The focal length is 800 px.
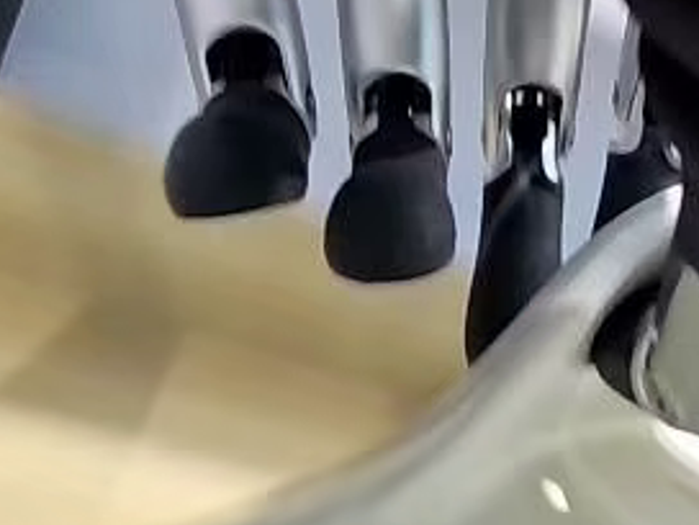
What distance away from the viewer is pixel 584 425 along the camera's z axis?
0.170 metres

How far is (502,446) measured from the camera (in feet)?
0.498

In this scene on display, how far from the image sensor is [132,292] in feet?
1.764

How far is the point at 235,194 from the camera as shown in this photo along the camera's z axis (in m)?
0.139

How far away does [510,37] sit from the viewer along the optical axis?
147mm

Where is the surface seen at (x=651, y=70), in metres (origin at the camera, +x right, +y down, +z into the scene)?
(0.032, -0.020, 0.082)

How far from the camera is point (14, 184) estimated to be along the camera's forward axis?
0.527 metres

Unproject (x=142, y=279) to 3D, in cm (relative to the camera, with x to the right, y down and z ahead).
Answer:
(-13.1, 1.1, 53.8)

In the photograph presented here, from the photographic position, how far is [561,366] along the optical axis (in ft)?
0.443

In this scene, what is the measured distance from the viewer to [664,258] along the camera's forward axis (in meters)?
0.117

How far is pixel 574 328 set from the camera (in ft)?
0.422

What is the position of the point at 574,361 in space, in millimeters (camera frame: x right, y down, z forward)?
(39, 17, 134)
